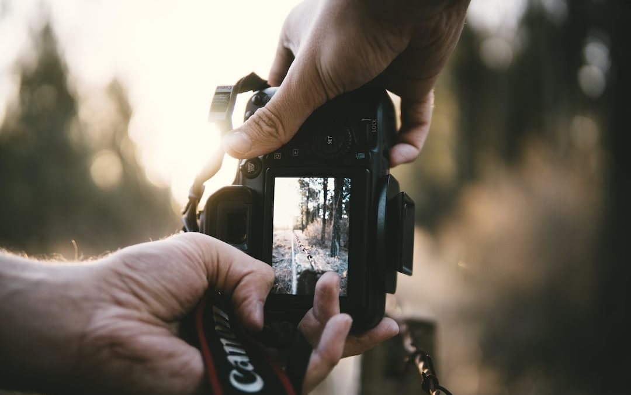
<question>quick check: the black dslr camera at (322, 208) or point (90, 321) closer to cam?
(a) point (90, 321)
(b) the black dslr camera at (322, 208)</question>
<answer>a</answer>
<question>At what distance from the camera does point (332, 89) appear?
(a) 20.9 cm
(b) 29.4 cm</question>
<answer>b</answer>
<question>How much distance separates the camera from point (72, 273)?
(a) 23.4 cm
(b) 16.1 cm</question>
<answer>a</answer>
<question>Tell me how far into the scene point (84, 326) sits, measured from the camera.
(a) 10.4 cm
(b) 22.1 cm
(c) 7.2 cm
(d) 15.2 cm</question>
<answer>b</answer>
